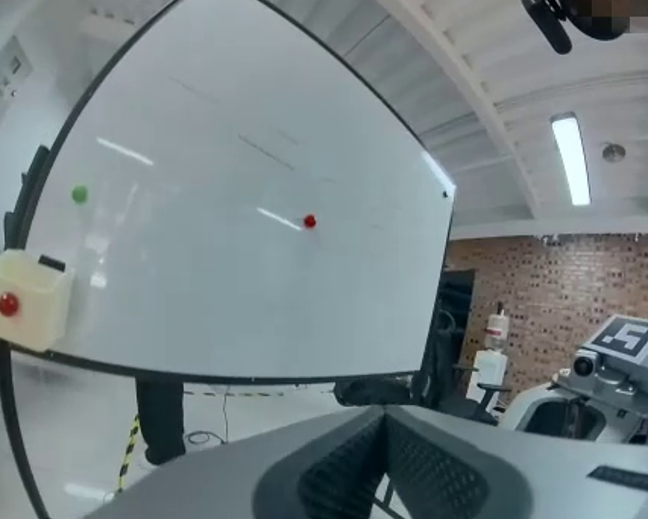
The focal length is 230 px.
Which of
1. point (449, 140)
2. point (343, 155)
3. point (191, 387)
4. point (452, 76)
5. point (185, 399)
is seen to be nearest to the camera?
point (343, 155)

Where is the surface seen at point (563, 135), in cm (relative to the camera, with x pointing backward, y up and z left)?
(-112.5, 112.2, -184.1)

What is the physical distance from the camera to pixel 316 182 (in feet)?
2.115

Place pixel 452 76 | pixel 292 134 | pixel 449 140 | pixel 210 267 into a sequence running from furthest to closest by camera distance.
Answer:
pixel 449 140, pixel 452 76, pixel 292 134, pixel 210 267

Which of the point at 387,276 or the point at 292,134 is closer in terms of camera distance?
the point at 292,134

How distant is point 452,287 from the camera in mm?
2623

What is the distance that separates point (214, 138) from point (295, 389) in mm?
2740

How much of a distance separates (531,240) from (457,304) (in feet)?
5.600

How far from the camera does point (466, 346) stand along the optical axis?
294.5cm

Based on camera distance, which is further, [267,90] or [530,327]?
[530,327]

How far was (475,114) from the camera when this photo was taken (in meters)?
1.927

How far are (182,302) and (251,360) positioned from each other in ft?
0.665

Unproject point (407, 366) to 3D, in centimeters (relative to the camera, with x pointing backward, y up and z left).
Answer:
(-87.5, -46.5, -34.5)

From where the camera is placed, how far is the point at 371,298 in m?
0.754

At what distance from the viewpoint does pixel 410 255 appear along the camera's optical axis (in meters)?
0.883

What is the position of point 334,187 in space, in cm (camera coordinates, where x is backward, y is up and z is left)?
(-67.6, 21.2, -2.6)

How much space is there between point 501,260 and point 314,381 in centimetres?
362.1

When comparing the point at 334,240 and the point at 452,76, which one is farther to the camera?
the point at 452,76

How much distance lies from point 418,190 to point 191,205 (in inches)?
32.41

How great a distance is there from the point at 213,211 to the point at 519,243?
12.802ft

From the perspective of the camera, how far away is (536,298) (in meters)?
2.268

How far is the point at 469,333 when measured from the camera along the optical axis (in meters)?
2.981

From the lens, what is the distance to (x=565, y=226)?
216.4 centimetres
